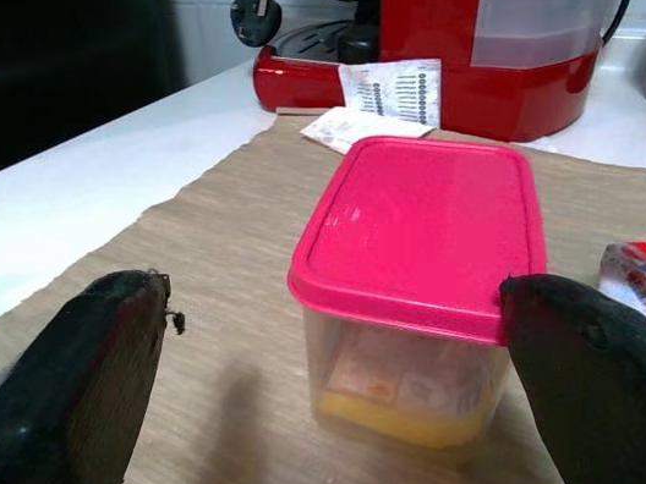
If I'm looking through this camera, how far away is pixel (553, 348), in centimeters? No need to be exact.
8 centimeters.
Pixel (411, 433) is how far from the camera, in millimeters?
151 millimeters from the camera.
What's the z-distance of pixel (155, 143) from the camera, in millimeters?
Depth: 366 millimeters.
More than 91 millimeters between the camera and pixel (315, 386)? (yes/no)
Yes.
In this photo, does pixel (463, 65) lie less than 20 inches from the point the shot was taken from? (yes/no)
Yes.
